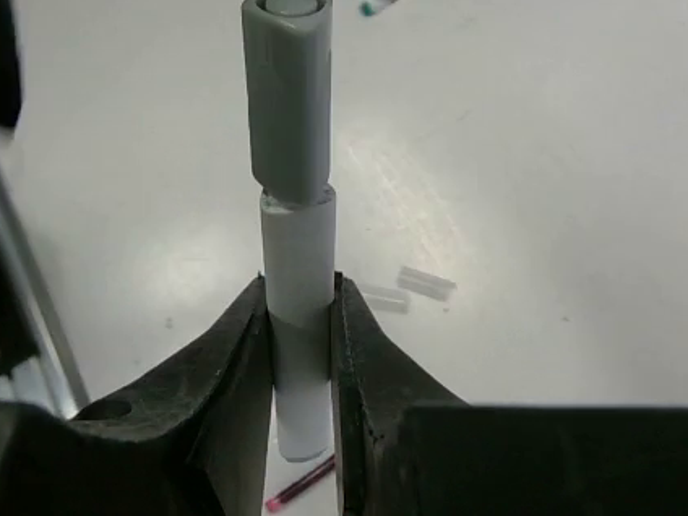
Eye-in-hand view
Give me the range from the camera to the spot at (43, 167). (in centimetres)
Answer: 57.6 centimetres
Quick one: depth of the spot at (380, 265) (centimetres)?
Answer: 50.8 centimetres
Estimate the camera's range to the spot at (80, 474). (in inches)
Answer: 1.7 inches
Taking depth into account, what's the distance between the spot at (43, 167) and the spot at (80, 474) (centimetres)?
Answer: 60.3 centimetres
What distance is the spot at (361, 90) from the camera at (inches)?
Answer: 21.3 inches
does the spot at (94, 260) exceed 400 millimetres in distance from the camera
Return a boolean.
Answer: true
